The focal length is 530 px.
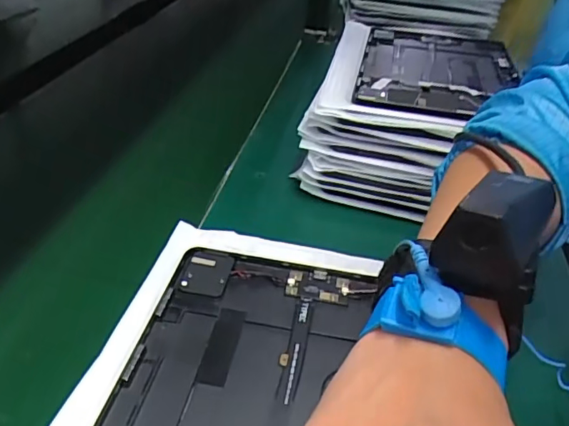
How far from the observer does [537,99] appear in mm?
328

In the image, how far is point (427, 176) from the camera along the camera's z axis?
0.505 metres

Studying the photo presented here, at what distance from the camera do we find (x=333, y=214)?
544 mm

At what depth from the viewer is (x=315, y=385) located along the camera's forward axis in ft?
0.850

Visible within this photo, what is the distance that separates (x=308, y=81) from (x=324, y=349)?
0.813 metres

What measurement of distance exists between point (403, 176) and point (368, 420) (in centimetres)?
35.9

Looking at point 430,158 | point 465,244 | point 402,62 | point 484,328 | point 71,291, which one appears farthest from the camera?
point 402,62

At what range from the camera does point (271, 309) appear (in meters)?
0.298

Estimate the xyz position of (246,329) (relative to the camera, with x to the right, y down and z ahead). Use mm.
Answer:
(-20, 62, 285)

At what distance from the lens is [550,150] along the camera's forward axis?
11.83 inches

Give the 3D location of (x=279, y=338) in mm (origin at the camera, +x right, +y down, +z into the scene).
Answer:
(-3, 66, 281)

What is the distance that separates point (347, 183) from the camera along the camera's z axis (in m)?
0.526

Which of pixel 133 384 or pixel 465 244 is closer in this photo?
pixel 465 244

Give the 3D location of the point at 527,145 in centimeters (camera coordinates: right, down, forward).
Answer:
(13.8, -3.8, 30.2)

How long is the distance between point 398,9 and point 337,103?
2.110 feet

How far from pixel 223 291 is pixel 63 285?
186mm

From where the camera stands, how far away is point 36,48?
1268 mm

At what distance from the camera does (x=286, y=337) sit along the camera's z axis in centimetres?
28.2

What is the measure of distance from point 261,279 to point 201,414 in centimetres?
9.6

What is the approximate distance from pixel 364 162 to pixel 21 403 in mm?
347

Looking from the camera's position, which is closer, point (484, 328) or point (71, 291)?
point (484, 328)

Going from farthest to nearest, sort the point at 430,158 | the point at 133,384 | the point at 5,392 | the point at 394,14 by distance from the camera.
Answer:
the point at 394,14, the point at 430,158, the point at 5,392, the point at 133,384

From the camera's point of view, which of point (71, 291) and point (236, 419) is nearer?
point (236, 419)
